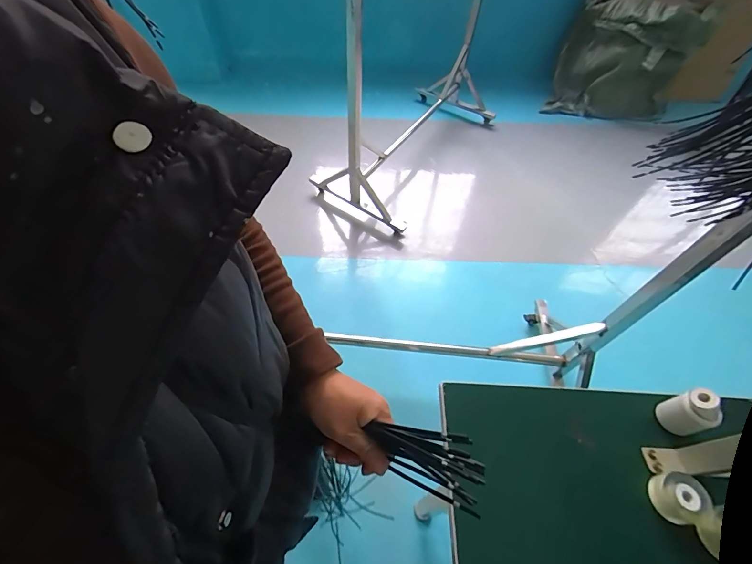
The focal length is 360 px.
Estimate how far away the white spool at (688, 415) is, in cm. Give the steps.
Opposite edges: (656, 420), (720, 400)
True span: about 8.8 cm
Apparent span = sqrt((720 - 656)^2 + (420 - 400)^2) = 67 px
Depth = focal length * true span / apparent span = 360 * 8.8 / 67 = 47.3 cm
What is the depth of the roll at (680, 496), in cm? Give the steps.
Opposite edges: (649, 498), (711, 498)
True span: about 7.6 cm
Apparent span = 711 - 649 = 62 px
Depth = focal length * true span / apparent span = 360 * 7.6 / 62 = 44.1 cm
